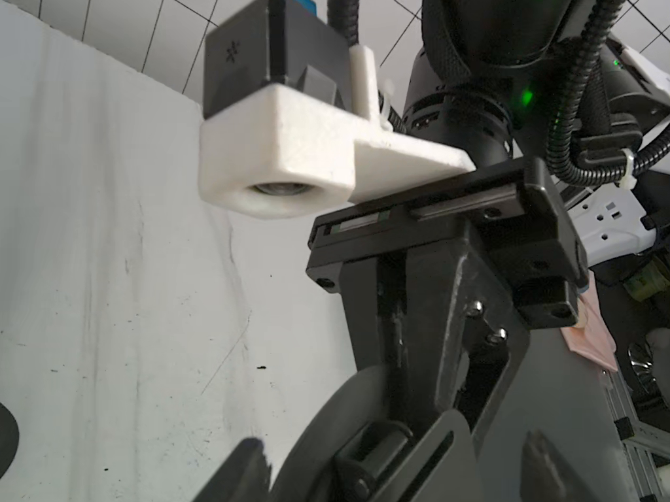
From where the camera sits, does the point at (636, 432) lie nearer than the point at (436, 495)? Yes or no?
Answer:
No
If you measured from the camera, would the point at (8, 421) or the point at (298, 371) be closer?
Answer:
The point at (8, 421)
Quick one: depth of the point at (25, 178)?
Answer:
0.457 metres
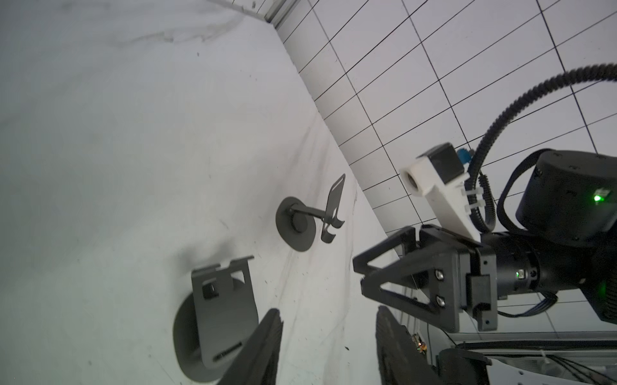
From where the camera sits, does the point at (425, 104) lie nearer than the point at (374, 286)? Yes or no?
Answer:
No
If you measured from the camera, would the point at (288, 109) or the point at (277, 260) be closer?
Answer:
The point at (277, 260)
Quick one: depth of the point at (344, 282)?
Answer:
0.395 metres
